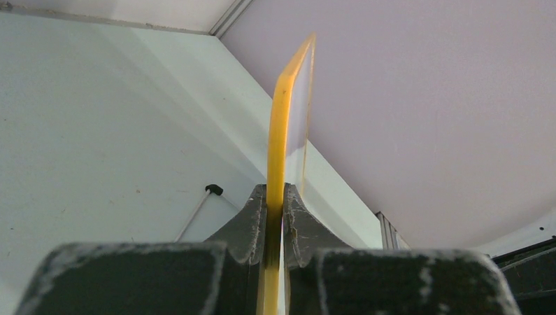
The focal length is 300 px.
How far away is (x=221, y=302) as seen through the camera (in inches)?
1.51

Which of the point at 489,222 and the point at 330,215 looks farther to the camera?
the point at 489,222

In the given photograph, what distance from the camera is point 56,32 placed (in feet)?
1.226

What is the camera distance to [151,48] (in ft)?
1.717

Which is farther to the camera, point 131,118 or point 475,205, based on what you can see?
point 475,205

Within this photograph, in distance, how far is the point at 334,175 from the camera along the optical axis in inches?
33.02

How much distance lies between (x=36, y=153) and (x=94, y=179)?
0.166ft

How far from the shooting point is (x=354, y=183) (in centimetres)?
91.7

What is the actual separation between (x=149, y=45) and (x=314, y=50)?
0.446 m

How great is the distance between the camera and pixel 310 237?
8.2 centimetres

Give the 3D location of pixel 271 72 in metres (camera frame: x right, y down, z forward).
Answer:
(-0.018, -0.245, 0.863)

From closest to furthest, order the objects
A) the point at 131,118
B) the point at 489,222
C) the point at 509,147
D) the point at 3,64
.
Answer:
the point at 3,64 → the point at 131,118 → the point at 509,147 → the point at 489,222

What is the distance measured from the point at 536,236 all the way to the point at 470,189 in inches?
14.56

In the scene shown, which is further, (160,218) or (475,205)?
(475,205)

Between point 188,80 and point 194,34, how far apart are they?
23.7 centimetres

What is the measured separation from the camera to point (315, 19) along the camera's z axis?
2.590 feet

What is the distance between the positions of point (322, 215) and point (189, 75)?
0.377 m

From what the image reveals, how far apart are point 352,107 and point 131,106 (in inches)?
24.03

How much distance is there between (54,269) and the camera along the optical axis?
0.033 m

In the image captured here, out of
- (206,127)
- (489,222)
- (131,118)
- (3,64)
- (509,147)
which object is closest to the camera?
(3,64)

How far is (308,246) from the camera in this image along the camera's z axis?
7.5 centimetres

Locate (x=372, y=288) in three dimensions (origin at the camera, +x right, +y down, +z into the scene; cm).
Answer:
(1.0, 1.4, 3.2)

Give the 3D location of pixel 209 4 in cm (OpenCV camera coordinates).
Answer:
(-16.5, -36.9, 71.9)
